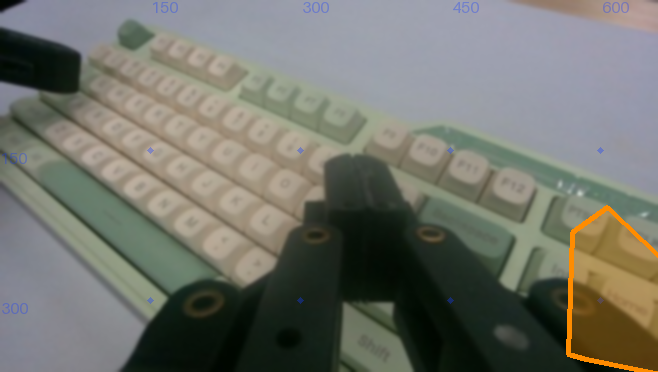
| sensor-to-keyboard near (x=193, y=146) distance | 17.4 centimeters |
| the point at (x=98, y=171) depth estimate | 17.2 centimeters |
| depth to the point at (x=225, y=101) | 18.6 centimeters |
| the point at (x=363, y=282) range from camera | 8.0 centimeters |
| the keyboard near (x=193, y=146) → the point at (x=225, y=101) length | 3.2 centimeters |
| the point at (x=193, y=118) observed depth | 19.1 centimeters |
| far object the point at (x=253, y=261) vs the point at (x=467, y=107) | the point at (x=467, y=107) |
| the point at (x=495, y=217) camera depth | 13.8 centimeters |
